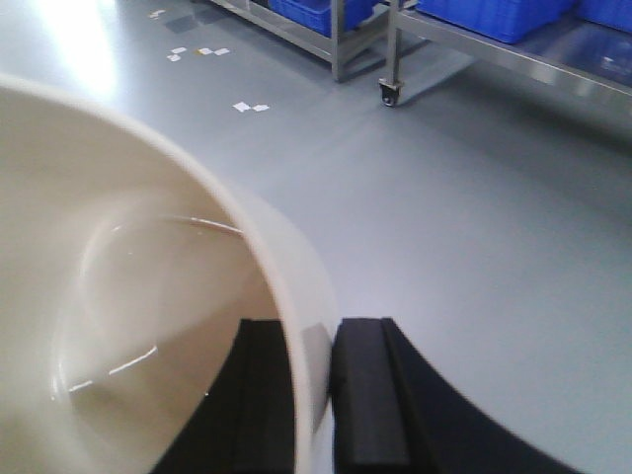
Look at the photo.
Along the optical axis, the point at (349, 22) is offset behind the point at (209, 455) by 1.93 meters.
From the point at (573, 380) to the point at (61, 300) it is 1.17 meters.
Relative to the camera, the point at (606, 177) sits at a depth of 1.57 meters.
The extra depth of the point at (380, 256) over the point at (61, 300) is 1.18 meters.
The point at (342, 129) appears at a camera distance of 1.83 meters.
